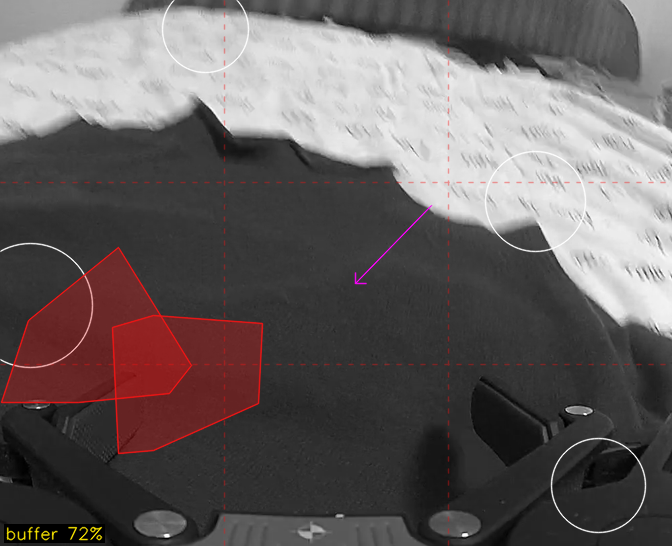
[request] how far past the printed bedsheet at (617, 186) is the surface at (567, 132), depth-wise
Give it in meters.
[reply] 0.102
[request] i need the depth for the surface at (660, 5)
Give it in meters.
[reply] 1.727
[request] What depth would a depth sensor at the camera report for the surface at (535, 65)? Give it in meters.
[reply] 1.108
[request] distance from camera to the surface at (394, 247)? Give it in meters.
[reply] 0.259
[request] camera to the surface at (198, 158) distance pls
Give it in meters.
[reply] 0.313
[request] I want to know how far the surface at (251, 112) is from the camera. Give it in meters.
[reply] 0.414
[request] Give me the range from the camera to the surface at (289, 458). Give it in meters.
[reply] 0.151
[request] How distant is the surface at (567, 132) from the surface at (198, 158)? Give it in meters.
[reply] 0.417
